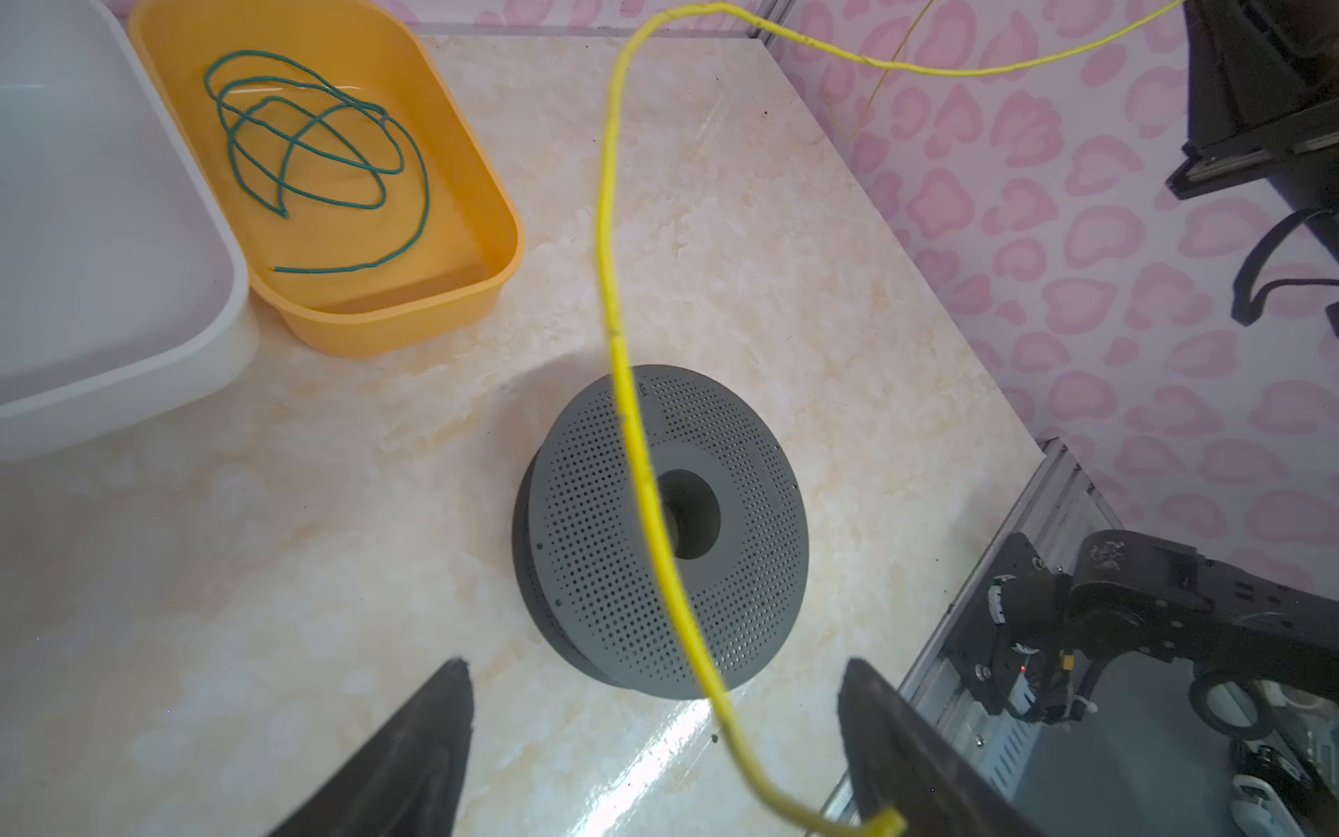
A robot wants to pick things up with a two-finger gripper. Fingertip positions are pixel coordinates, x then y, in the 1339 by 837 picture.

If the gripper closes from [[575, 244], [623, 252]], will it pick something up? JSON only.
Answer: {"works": true}

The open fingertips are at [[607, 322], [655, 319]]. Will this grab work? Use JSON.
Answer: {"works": false, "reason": "finger_hits_object"}

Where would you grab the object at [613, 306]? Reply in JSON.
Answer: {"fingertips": [[574, 269], [634, 278]]}

